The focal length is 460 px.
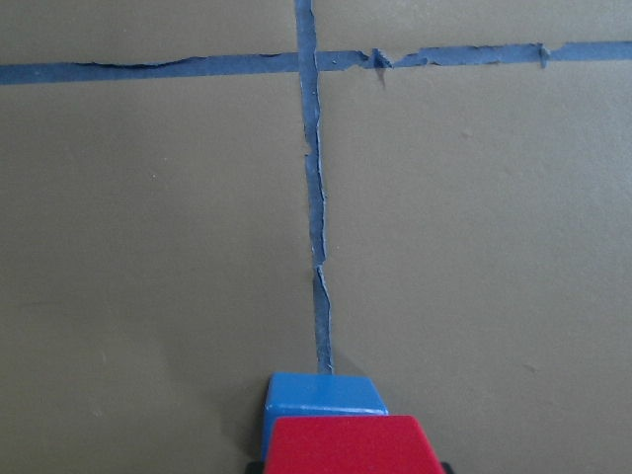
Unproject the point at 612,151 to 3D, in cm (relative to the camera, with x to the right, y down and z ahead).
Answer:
(15.9, -4.7, 24.5)

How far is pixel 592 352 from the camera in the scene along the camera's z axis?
243mm

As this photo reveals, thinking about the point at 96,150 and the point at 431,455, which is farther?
the point at 96,150

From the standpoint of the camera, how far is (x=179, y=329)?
0.230m

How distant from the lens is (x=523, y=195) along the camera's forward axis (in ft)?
0.794

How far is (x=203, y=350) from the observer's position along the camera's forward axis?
0.231 meters

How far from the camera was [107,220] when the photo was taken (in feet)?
0.751

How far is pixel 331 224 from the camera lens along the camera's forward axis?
0.235 meters

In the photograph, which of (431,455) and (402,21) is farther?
(402,21)

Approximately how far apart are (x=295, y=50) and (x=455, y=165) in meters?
0.102

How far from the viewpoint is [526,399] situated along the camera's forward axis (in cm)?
24.0

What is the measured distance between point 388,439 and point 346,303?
96mm

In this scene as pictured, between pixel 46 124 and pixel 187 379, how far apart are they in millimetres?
145

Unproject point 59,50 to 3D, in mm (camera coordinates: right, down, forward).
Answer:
(-128, -94, 229)

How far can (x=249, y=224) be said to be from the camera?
0.764ft

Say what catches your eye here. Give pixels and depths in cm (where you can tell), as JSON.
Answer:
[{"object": "red block", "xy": [351, 445], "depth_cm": 14.1}, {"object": "blue block", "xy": [323, 392]}]

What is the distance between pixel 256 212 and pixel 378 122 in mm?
78
